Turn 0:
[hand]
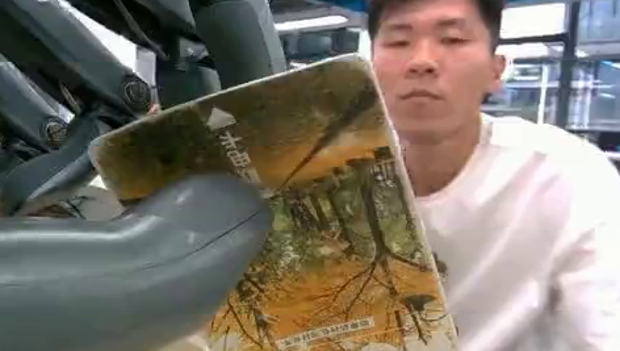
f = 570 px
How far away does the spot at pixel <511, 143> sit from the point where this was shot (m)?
Roughly 0.817 m.
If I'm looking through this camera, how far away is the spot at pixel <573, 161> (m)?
Roughly 0.793 m.
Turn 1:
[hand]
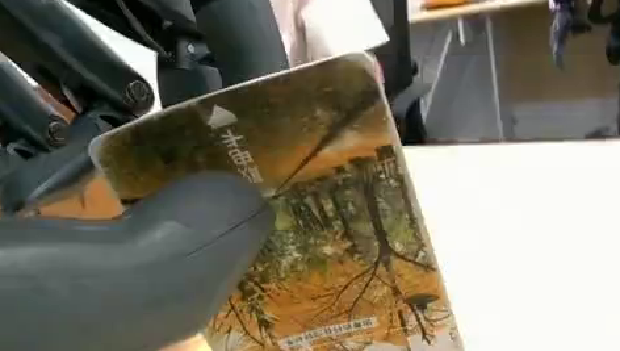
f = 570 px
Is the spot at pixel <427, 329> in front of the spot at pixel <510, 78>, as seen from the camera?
Yes.
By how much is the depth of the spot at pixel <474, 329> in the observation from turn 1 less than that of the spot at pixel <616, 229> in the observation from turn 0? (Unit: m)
0.458 m.
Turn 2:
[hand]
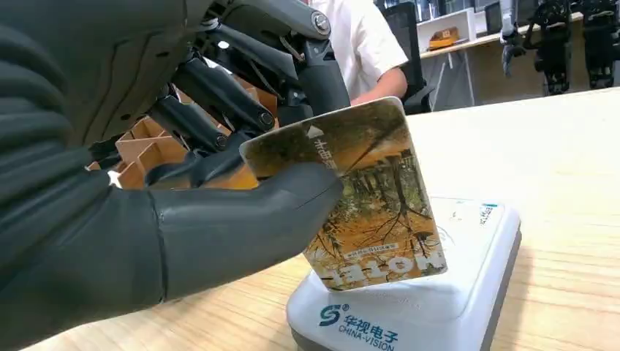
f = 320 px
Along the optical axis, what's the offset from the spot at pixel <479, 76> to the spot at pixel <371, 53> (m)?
Roughly -1.917 m.
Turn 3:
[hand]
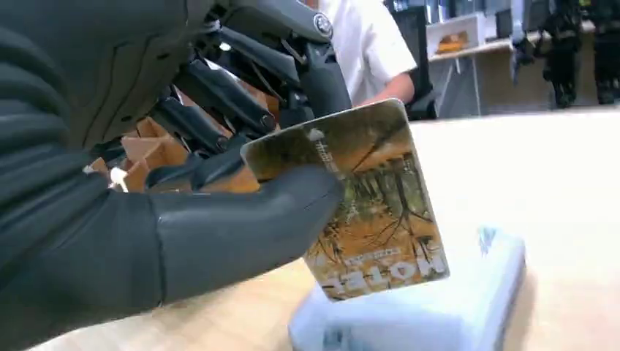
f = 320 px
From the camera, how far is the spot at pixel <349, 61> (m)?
Roughly 0.920 m.
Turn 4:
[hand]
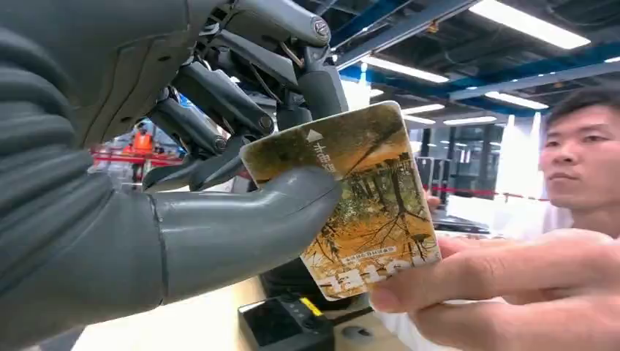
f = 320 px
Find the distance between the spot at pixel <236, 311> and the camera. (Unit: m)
Roughly 0.682 m.
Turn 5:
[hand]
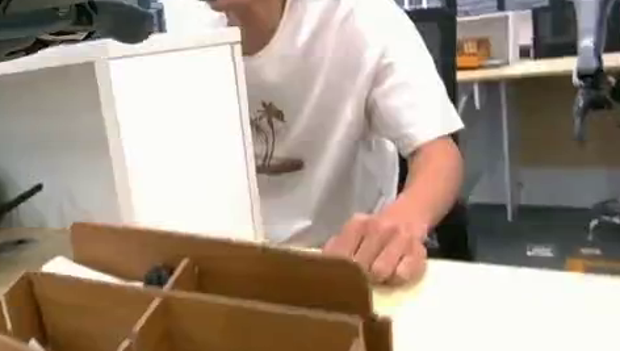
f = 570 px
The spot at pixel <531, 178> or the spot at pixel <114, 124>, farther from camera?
The spot at pixel <531, 178>.
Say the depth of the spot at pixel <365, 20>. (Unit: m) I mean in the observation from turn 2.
Roughly 0.848 m.
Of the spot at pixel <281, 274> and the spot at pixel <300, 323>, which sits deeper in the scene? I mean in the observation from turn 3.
The spot at pixel <281, 274>.
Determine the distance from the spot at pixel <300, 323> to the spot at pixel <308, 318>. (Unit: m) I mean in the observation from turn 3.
Roughly 0.005 m.
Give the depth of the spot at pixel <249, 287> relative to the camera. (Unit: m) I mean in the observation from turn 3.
Roughly 0.232 m.
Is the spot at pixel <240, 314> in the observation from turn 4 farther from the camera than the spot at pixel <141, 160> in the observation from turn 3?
Yes.
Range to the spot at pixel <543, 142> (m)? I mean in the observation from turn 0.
Roughly 0.813 m.
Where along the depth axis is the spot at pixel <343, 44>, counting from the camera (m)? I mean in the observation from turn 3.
Roughly 0.907 m.
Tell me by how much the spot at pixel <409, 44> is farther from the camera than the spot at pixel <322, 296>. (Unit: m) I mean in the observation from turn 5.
Roughly 0.636 m.
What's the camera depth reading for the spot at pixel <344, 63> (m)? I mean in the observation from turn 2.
Roughly 0.926 m.
